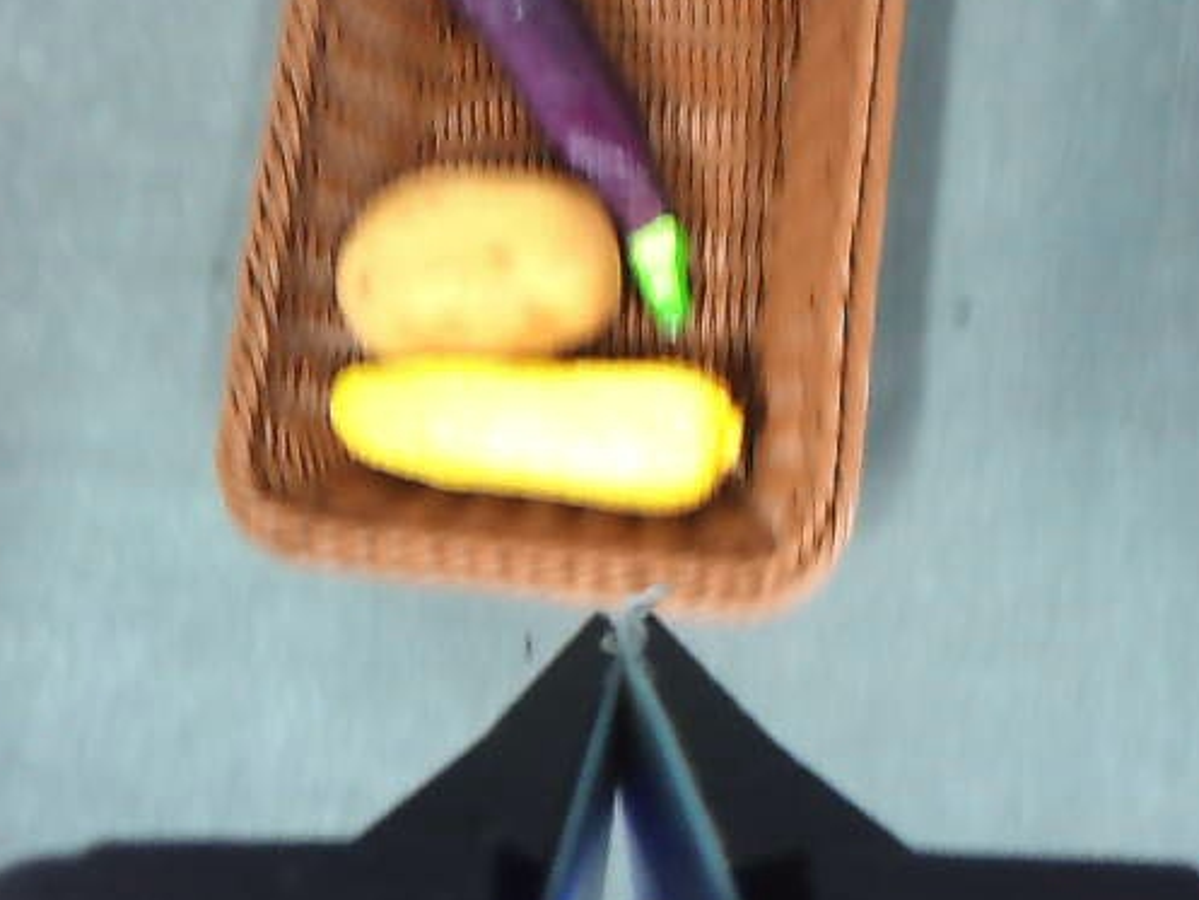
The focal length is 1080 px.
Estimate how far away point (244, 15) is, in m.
0.42
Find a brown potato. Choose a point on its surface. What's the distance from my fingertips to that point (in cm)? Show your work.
Where the fingertips would meet: at (635, 635), depth ~ 13.4 cm
Brown potato: at (464, 259), depth ~ 32.3 cm
Forward = object depth - fingertip depth = 32.3 - 13.4 = 18.9 cm
Right of the fingertips ~ -5.1 cm
Down from the fingertips ~ -7.5 cm
Straight-line distance = sqrt(forward**2 + right**2 + down**2) = sqrt(18.9**2 + (-5.1)**2 + (-7.5)**2) = 21.0 cm
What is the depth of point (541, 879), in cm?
7.4
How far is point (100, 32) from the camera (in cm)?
42.9
